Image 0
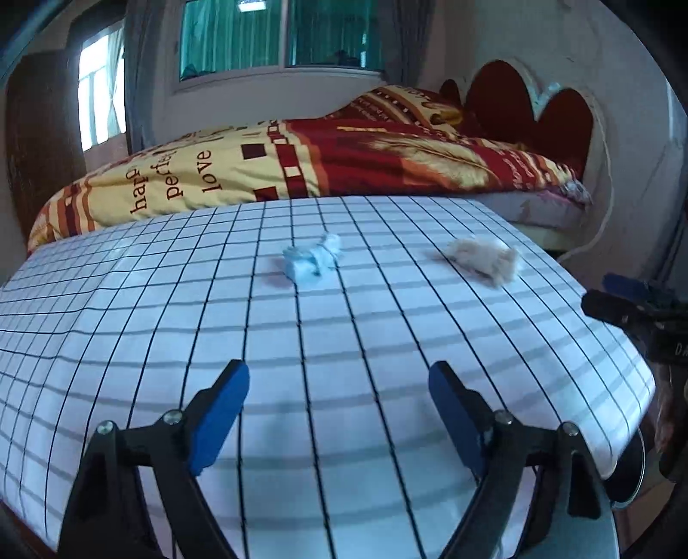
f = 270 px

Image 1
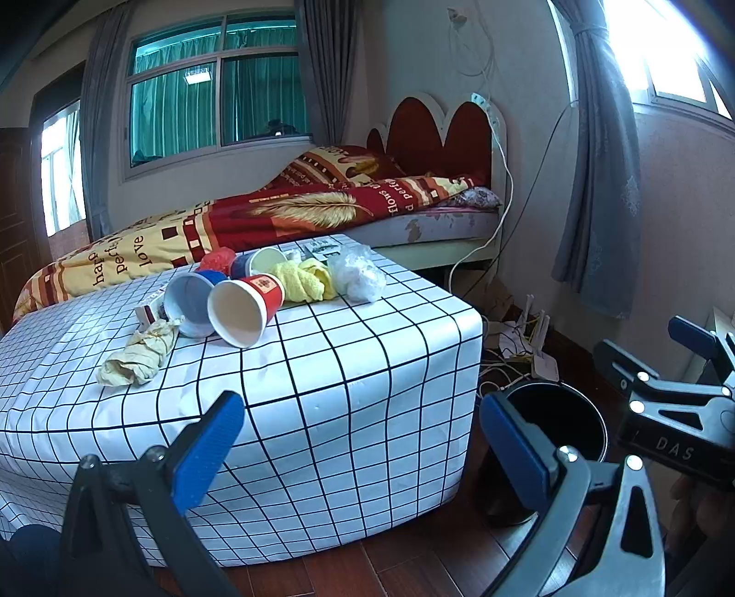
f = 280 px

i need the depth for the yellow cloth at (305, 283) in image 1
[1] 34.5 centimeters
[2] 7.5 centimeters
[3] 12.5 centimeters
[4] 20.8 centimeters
[1] 34.5 centimeters
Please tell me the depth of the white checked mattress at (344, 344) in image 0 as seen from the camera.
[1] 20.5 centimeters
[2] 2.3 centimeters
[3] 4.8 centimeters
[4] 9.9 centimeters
[1] 20.5 centimeters
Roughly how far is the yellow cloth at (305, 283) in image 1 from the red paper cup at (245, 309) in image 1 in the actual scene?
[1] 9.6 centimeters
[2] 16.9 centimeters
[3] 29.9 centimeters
[1] 9.6 centimeters
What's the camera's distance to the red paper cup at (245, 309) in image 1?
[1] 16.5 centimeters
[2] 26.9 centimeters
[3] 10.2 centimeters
[2] 26.9 centimeters
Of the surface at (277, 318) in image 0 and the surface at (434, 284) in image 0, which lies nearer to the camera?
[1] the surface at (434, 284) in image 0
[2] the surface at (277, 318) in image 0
[2] the surface at (277, 318) in image 0
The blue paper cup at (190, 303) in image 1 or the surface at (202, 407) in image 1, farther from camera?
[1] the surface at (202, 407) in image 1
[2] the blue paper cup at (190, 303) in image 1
[2] the blue paper cup at (190, 303) in image 1
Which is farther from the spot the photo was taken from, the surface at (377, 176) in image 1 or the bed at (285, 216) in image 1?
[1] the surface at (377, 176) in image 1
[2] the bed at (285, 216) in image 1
[1] the surface at (377, 176) in image 1
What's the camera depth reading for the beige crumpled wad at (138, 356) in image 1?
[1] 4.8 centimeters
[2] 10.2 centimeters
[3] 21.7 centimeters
[3] 21.7 centimeters
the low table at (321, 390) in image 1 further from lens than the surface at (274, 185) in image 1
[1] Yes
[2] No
[2] No
